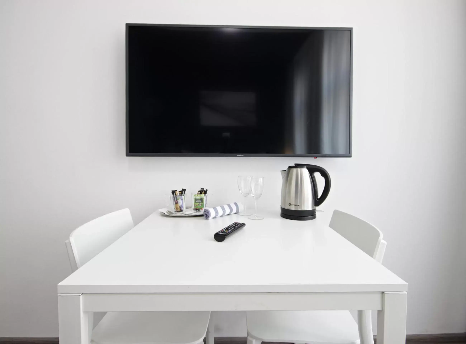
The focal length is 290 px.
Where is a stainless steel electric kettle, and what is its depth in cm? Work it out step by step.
Position in the image: (302, 191)
Edges: (293, 219), (310, 165)
Apparent size = sqrt((310 - 293)^2 + (219 - 165)^2) = 57 px
Actual size ≈ 22.6 cm
Distance from the camera = focal length * actual size / apparent size = 290 * 22.6 / 57 = 115.0 cm
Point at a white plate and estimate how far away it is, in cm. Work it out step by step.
Position in the image: (180, 214)
Edges: (158, 210), (203, 214)
Apparent size = sqrt((203 - 158)^2 + (214 - 210)^2) = 45 px
Actual size ≈ 18.7 cm
Distance from the camera = focal length * actual size / apparent size = 290 * 18.7 / 45 = 120.5 cm
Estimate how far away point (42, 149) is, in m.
1.366
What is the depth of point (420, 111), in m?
1.408
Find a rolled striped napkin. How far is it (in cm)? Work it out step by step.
Position in the image: (222, 210)
Edges: (203, 214), (242, 206)
Apparent size = sqrt((242 - 203)^2 + (214 - 206)^2) = 40 px
Actual size ≈ 16.4 cm
Distance from the camera = focal length * actual size / apparent size = 290 * 16.4 / 40 = 118.9 cm
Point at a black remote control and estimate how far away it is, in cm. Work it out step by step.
Position in the image: (228, 231)
Edges: (214, 238), (245, 223)
Apparent size = sqrt((245 - 214)^2 + (238 - 223)^2) = 34 px
Actual size ≈ 11.2 cm
Distance from the camera = focal length * actual size / apparent size = 290 * 11.2 / 34 = 95.5 cm
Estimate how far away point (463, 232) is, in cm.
144.2
